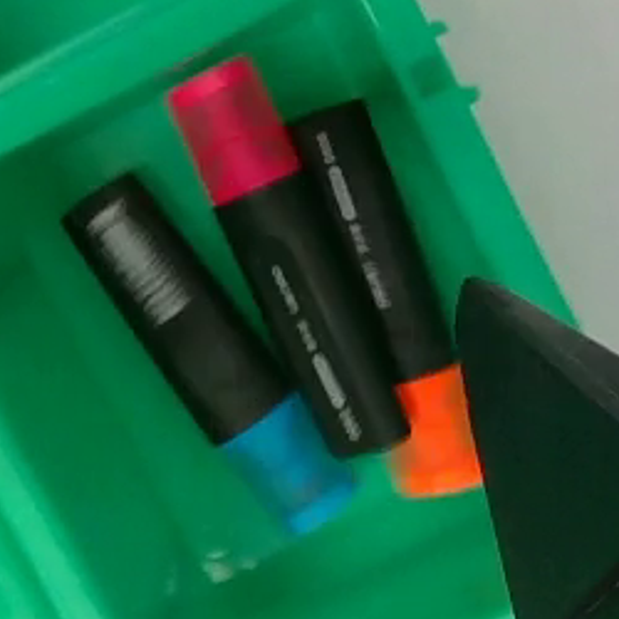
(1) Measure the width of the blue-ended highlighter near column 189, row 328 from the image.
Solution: A grasp on the blue-ended highlighter near column 189, row 328 requires a jaw opening of about 2.5cm.
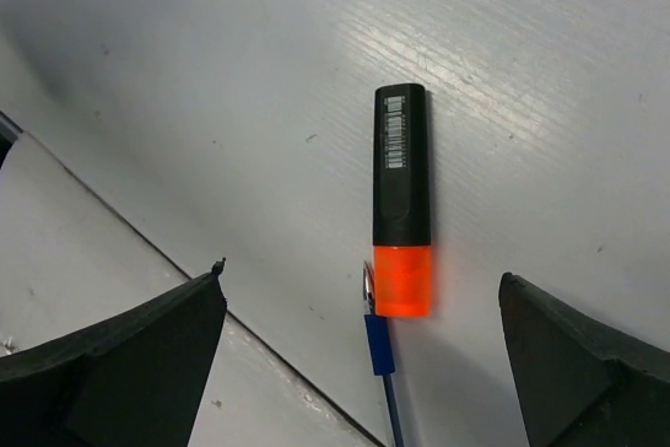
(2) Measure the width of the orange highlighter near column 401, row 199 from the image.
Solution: A grasp on the orange highlighter near column 401, row 199 requires a jaw opening of about 2.5cm.
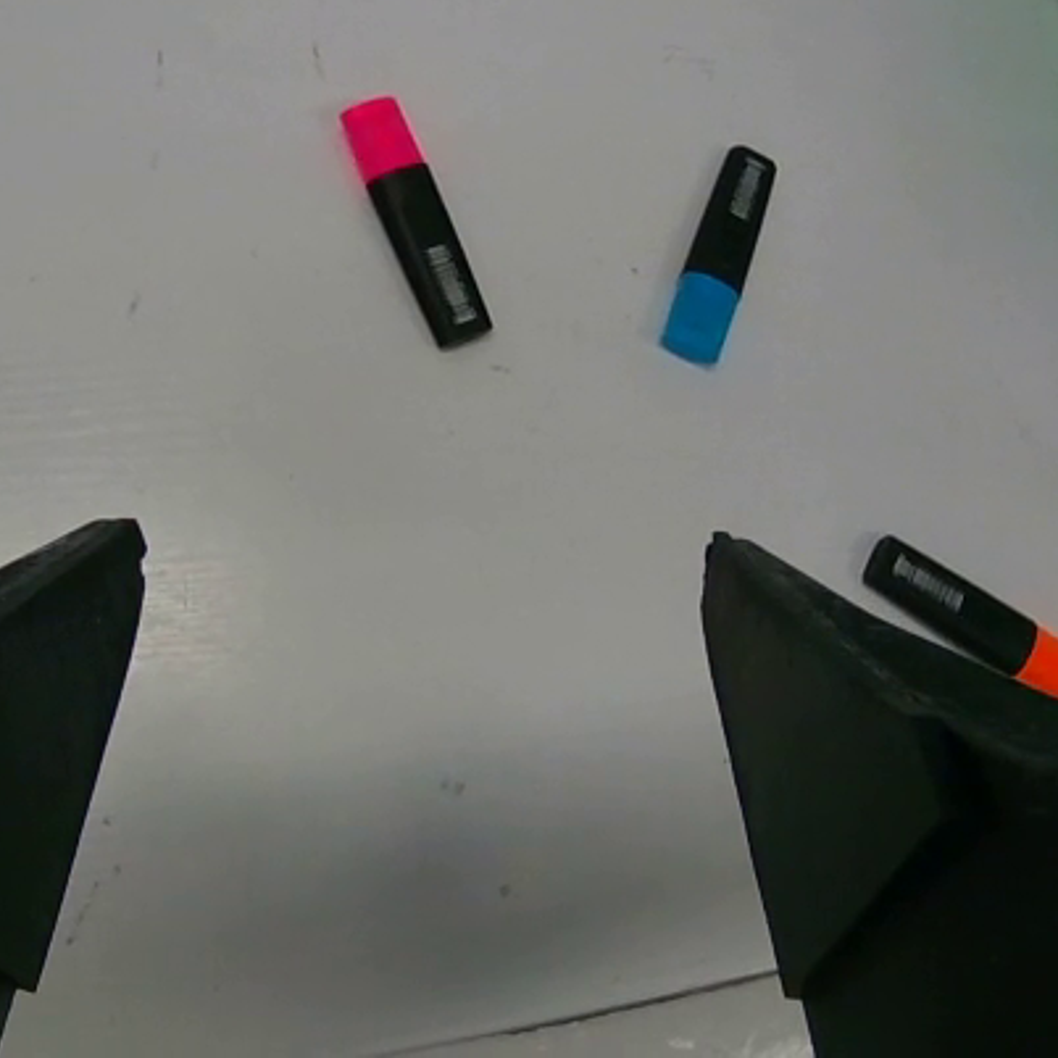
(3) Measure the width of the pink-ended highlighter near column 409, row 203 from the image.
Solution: A grasp on the pink-ended highlighter near column 409, row 203 requires a jaw opening of about 2.5cm.
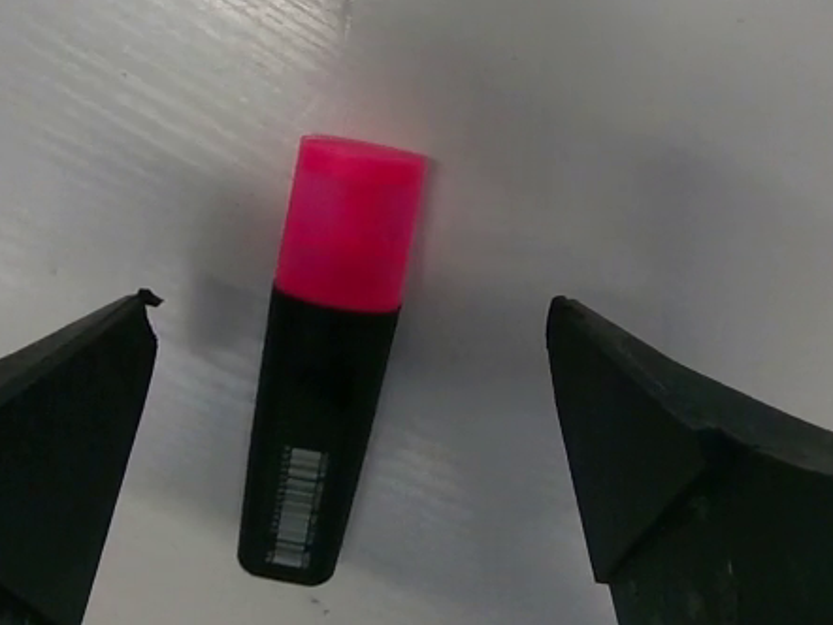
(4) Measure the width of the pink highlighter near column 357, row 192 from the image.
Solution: A grasp on the pink highlighter near column 357, row 192 requires a jaw opening of about 2.6cm.
